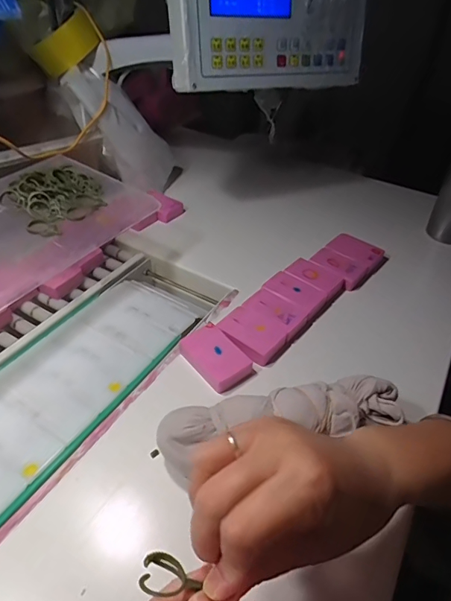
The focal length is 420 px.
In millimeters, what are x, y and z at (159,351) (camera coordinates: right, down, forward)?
(-69, 53, 437)

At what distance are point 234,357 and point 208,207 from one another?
0.49m

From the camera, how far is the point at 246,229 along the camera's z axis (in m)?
0.86

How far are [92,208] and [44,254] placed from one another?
0.09 metres

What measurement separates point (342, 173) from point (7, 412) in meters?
0.72

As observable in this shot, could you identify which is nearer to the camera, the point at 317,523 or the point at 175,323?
the point at 317,523

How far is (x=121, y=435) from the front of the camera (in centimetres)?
78.6

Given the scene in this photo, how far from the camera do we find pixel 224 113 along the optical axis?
1082 mm

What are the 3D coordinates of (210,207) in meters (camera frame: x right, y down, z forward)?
(-0.030, -0.189, 0.845)

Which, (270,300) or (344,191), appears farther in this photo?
(344,191)

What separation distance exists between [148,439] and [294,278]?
1.527ft

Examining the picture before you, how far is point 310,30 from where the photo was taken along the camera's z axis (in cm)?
51.4

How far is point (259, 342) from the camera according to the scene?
17.37 inches

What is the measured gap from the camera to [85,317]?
470mm

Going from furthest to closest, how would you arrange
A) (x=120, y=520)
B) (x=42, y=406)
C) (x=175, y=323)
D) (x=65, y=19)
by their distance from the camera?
(x=120, y=520)
(x=65, y=19)
(x=175, y=323)
(x=42, y=406)

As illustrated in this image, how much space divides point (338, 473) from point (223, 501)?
5.8 cm

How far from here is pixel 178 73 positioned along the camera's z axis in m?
0.48

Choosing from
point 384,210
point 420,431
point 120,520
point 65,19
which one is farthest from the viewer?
point 384,210

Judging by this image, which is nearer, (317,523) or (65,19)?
(317,523)

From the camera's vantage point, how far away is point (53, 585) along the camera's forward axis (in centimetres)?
67.8

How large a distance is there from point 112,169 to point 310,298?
386 millimetres

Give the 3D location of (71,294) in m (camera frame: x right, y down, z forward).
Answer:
(-0.188, -0.007, 0.513)

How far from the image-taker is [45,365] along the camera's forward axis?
1.373 feet
